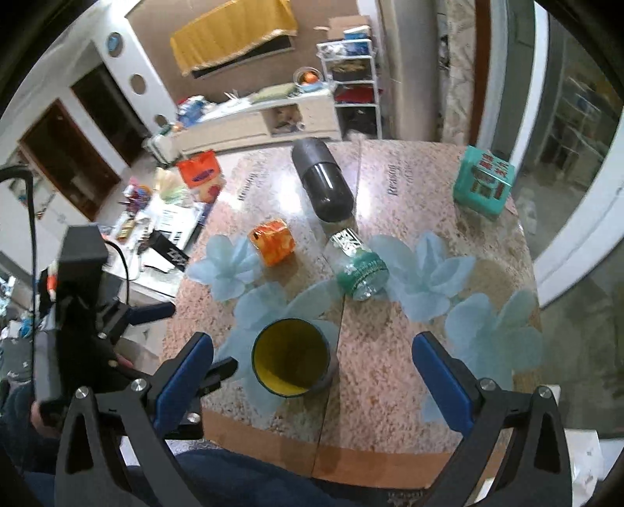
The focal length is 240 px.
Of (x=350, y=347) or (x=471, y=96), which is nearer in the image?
(x=350, y=347)

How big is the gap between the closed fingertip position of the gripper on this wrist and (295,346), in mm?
167

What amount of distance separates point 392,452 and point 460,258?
0.296m

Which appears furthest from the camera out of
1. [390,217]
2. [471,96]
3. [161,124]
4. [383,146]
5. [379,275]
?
[161,124]

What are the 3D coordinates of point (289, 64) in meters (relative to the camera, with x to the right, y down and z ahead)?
(-0.205, -1.629, 1.442)

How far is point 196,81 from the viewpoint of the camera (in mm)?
1638

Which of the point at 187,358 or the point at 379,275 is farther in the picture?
the point at 379,275

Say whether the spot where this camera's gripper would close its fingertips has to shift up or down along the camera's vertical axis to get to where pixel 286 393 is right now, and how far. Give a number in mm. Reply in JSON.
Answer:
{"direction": "down", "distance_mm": 86}

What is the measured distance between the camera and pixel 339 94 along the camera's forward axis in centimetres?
142.3

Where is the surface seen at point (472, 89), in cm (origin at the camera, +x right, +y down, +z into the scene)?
(90.9, -100.6, 86.3)

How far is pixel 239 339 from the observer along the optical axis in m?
0.345

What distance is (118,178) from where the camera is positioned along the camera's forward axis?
9.308ft

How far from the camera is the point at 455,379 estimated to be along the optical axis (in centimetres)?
7.2

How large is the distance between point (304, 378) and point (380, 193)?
337 mm

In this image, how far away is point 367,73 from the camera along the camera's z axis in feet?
3.660

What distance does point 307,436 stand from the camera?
257 mm

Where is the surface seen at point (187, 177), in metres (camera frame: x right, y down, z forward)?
(-0.521, -0.358, 0.843)

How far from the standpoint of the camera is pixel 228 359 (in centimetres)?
16.3

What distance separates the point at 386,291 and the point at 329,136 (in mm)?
1720

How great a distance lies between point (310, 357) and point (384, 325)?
4.27 inches

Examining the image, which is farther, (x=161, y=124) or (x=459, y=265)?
(x=161, y=124)

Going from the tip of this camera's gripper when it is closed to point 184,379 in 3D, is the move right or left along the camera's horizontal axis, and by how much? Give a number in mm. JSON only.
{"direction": "left", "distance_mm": 53}

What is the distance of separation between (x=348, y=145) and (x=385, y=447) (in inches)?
22.90

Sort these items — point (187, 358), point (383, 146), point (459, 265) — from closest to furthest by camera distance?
point (187, 358), point (459, 265), point (383, 146)

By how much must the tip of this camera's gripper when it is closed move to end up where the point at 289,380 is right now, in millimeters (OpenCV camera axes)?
(-30, 103, 136)

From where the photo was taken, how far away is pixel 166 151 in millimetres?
2129

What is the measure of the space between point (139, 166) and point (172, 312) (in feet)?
13.453
